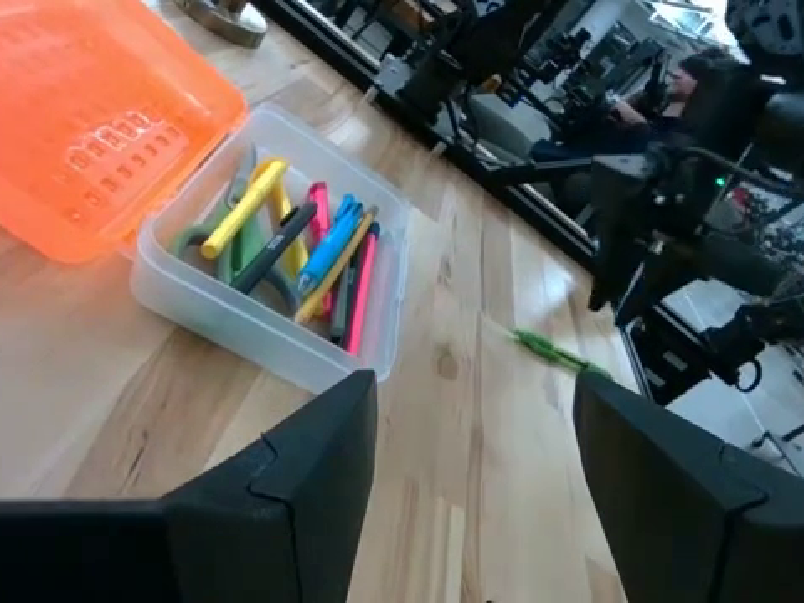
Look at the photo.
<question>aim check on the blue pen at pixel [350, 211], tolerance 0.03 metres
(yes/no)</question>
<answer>no</answer>
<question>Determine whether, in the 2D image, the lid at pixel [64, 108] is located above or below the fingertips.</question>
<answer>above</answer>
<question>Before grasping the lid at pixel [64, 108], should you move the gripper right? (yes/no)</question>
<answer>no</answer>
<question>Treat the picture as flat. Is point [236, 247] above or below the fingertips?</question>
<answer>above</answer>
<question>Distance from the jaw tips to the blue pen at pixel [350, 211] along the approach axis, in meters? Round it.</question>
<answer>0.28 metres</answer>
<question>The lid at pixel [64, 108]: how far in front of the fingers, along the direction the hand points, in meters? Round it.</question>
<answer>0.21 metres</answer>
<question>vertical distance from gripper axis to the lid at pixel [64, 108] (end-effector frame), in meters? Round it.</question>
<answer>0.06 metres up</answer>
